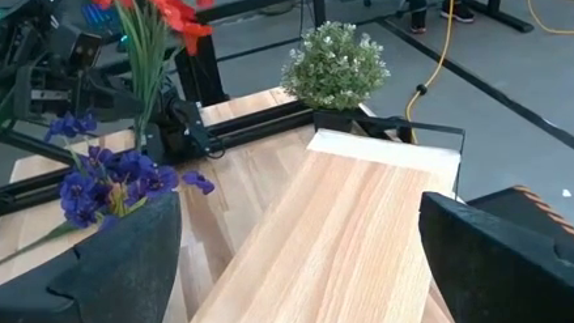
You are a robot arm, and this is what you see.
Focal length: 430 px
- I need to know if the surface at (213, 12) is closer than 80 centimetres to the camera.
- no
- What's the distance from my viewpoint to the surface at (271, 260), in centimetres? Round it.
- 45 centimetres
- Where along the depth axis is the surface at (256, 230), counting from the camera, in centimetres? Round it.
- 48 centimetres
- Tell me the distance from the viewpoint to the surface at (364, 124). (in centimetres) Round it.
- 76 centimetres
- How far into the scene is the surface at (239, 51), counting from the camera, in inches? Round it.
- 121 inches
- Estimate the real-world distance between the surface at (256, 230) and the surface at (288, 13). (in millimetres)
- 3350 millimetres
